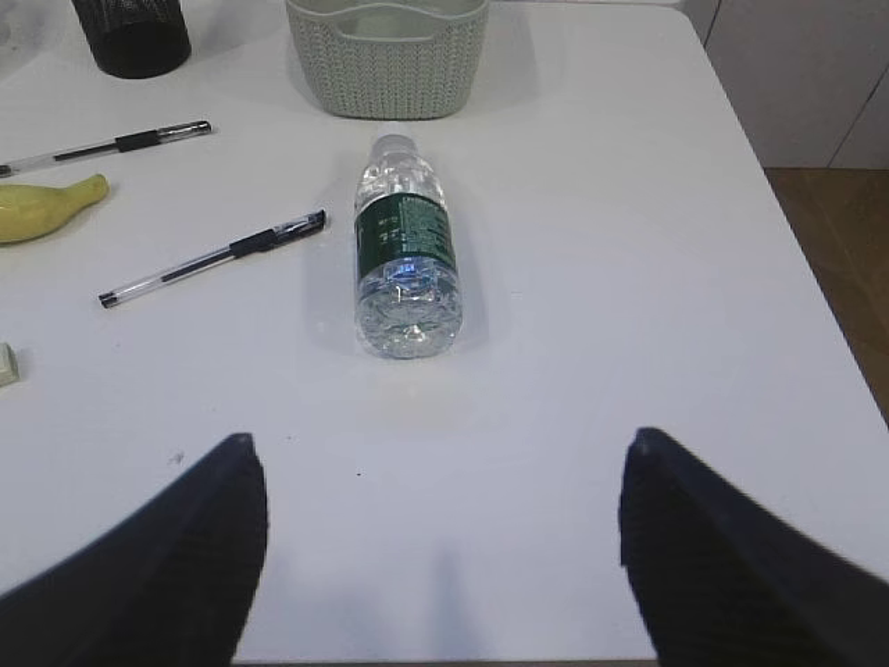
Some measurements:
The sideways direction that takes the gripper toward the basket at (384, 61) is left.
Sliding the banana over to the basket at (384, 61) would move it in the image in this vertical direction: up.
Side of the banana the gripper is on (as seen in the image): right
